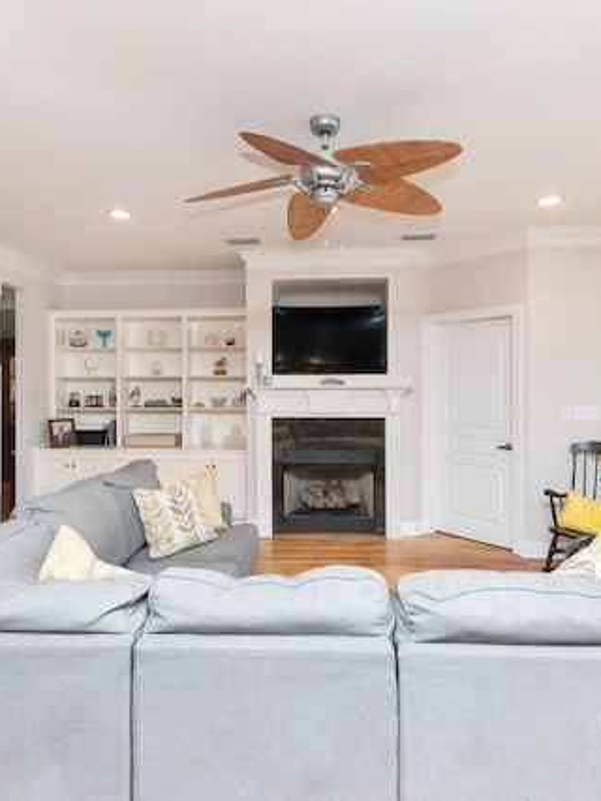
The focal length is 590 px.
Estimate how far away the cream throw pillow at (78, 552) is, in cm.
202.0
